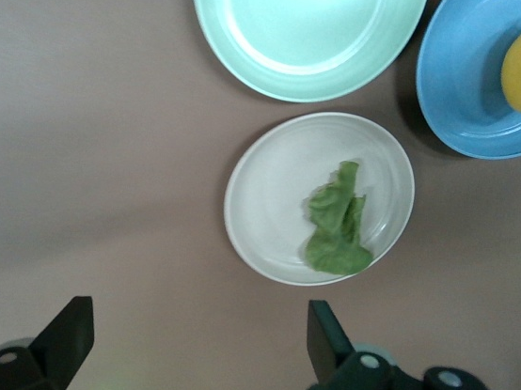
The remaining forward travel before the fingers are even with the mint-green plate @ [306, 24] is 18 cm.
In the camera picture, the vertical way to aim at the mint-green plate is up.
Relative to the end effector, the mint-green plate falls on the right.
